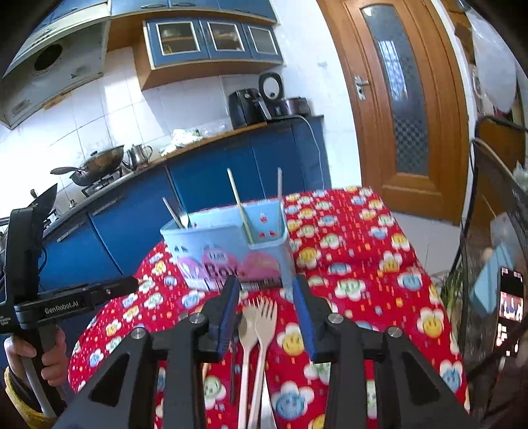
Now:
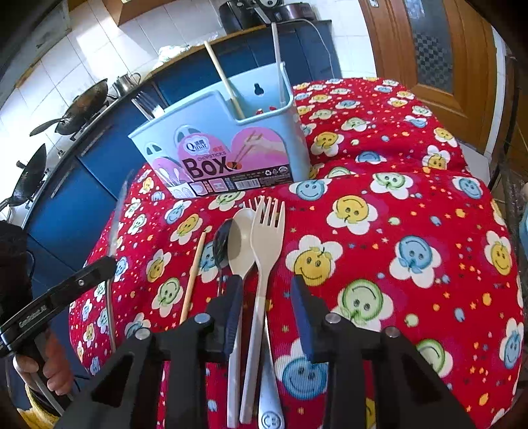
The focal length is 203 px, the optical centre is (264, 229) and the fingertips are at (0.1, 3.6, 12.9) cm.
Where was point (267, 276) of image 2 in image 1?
[265, 349]
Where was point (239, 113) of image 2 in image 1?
[248, 237]
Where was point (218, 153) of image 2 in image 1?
[232, 264]
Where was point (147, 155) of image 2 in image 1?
[174, 251]
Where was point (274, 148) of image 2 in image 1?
[272, 266]
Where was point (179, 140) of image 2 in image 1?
[204, 249]
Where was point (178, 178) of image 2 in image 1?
[197, 274]
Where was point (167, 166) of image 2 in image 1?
[190, 264]
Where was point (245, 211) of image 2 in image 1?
[250, 307]
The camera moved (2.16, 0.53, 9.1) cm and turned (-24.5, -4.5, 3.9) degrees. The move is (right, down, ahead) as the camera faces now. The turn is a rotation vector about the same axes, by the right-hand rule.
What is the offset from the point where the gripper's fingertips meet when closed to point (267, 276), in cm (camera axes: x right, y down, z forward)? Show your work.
In image 1: (265, 349)
Lens distortion: too large to triangulate
Estimated depth ≈ 13.3 cm
Right of the camera = (x − centre x) × depth / focal length = (267 − 264) × 13.3 / 203 = 0.2 cm
Down from the camera = (y − centre y) × depth / focal length = (276 − 229) × 13.3 / 203 = 3.1 cm
Offset = (right, down, depth) − fingertips = (0.2, 3.1, 13.3) − (0.1, 3.6, 12.9) = (0.1, -0.5, 0.4) cm
Would the fingertips close on that exact spot? yes
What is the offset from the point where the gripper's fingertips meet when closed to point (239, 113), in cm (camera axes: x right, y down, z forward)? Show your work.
In image 1: (248, 237)
Lens distortion: too large to triangulate
Estimated depth ≈ 19.0 cm
Right of the camera ≈ -2.7 cm
Down from the camera ≈ -12.3 cm
Offset = (right, down, depth) − fingertips = (-2.7, -12.3, 19.0) − (0.1, 3.6, 12.9) = (-2.8, -15.9, 6.1) cm
Would the fingertips close on that exact spot? no
